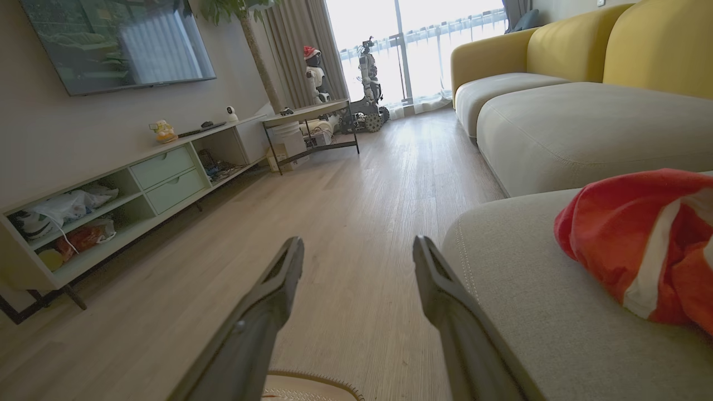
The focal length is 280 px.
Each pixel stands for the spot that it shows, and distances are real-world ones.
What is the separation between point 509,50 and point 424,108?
1.286m

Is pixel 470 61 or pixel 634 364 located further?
pixel 470 61

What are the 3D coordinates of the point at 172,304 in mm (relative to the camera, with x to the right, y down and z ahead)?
(-699, 402, 1050)

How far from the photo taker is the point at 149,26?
1.894 m

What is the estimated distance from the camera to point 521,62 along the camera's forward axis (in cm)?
237.4

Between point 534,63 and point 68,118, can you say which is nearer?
point 68,118

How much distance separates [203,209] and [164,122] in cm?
65.0

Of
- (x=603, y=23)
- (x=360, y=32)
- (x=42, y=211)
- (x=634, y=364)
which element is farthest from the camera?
(x=360, y=32)

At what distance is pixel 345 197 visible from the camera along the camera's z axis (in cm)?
160.3

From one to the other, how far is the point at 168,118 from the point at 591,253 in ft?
8.101

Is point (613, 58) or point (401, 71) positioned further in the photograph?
point (401, 71)

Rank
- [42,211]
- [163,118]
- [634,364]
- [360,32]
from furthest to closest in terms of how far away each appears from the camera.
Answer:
1. [360,32]
2. [163,118]
3. [42,211]
4. [634,364]

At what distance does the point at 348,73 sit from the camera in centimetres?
375.2

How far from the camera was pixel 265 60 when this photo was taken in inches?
119.90

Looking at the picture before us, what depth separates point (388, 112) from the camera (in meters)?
3.557

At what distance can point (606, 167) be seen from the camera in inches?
22.09

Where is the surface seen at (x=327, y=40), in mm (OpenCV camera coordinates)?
(-353, -2011, 3499)

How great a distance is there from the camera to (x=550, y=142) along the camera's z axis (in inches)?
28.41

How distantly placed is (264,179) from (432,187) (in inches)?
61.83

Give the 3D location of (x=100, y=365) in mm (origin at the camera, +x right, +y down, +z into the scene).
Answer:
(-796, 518, 832)

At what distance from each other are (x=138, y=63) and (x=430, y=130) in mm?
2300

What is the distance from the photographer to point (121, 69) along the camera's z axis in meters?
1.680

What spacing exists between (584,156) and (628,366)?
1.780ft
